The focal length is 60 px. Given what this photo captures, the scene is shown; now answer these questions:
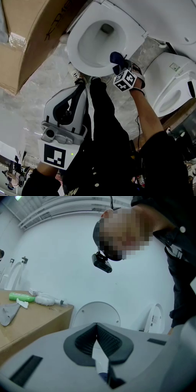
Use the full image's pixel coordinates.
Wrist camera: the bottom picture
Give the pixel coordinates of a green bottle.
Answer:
[21,297]

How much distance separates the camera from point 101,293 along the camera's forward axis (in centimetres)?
62.3

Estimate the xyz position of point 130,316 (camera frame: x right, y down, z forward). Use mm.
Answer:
(413, 275, 650)

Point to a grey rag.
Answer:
(6, 312)

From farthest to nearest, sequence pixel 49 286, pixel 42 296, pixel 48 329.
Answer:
pixel 49 286, pixel 42 296, pixel 48 329

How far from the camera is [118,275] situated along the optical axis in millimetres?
636

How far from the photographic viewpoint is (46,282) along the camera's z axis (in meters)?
0.581

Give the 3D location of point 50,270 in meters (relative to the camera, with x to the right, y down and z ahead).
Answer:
(-0.610, -0.305, 0.586)

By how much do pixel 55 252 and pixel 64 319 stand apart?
0.888 meters

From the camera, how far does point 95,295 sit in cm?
61.8

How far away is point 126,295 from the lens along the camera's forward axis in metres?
0.644

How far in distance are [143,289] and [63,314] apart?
0.930 metres

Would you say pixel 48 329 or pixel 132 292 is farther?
pixel 132 292

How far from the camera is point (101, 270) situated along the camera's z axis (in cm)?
62.4

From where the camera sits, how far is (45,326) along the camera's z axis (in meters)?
0.188

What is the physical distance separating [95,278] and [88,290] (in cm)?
15.9

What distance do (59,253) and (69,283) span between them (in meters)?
0.487

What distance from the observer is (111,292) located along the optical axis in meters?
0.630

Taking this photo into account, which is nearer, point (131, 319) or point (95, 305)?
point (95, 305)
